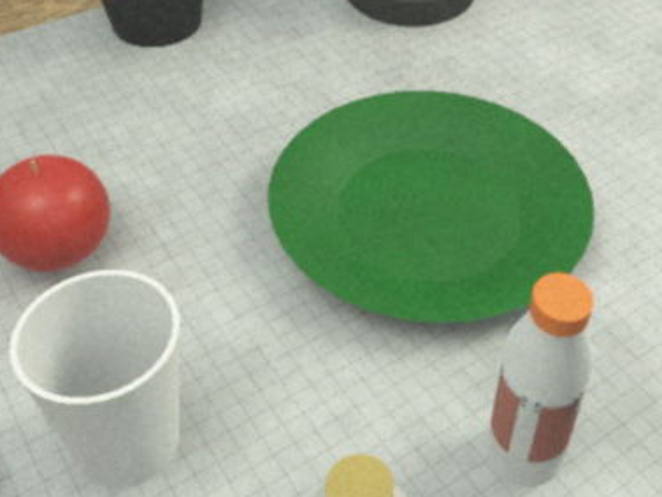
| the cup located at column 99, row 357 distance from viewpoint (cm) | 54.9 |
| measured distance the surface at column 408, row 7 to the cup located at column 99, row 357 (cm) | 45.2 |
| estimated depth of the plate located at column 429, row 206 (cm) | 68.5 |
| the surface at column 508, row 387 camera distance (cm) | 48.6 |
| the surface at column 408, row 7 camera range (cm) | 83.1 |
